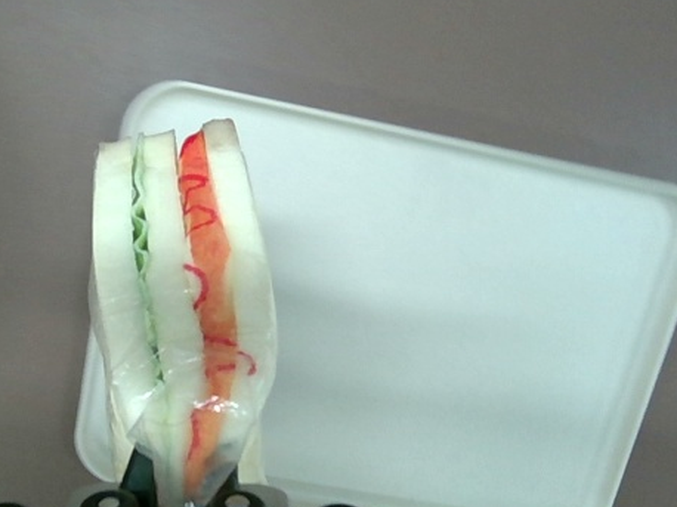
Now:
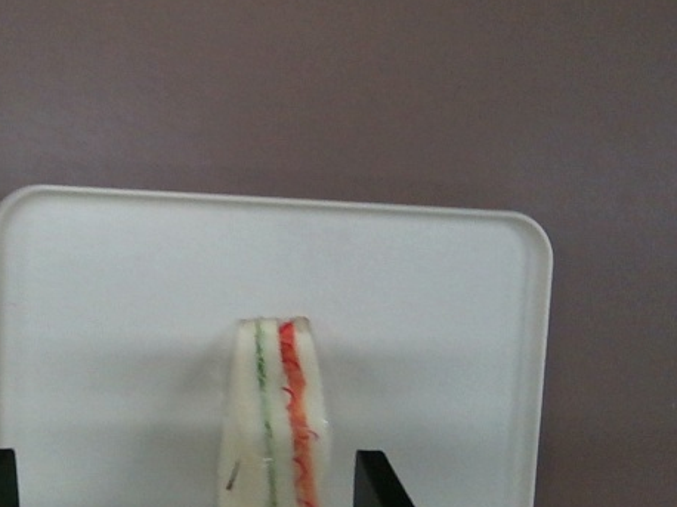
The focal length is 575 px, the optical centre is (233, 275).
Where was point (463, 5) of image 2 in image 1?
out of view
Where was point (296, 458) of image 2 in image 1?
moved
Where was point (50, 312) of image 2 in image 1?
hidden
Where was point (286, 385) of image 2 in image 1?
moved
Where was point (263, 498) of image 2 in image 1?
moved
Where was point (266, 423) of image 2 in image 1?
moved
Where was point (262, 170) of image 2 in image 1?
[412, 100]
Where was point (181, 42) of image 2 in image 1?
out of view
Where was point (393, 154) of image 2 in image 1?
[555, 104]
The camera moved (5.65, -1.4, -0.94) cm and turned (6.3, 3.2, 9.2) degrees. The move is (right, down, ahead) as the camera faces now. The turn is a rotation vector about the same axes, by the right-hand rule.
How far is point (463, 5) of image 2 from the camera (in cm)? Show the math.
Same point in image 1: out of view, so can't triangulate
Depth by eye ≈ 39.1 cm
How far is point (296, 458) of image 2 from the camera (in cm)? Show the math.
Same point in image 1: it moved, so can't triangulate
Depth by eye ≈ 32.1 cm
